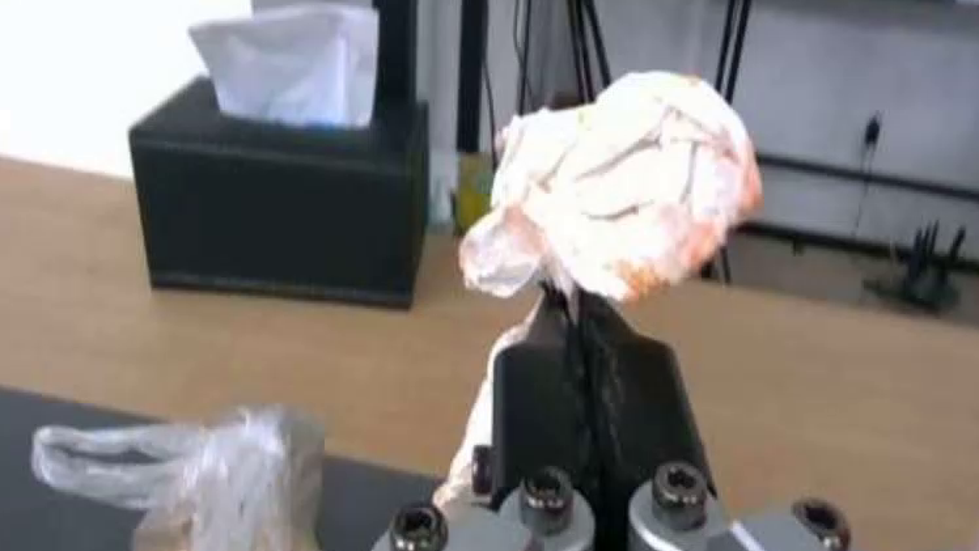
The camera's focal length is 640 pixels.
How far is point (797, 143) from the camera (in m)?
2.907
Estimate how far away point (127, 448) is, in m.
0.244
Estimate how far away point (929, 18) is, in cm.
265.5
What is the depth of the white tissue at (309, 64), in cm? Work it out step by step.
Physical span ≈ 12.4 cm
Edges: (206, 64), (376, 64)
Span in pixels = 376 − 206 = 170 px
Depth = focal length × physical span / span in pixels = 640 × 12.4 / 170 = 46.7 cm
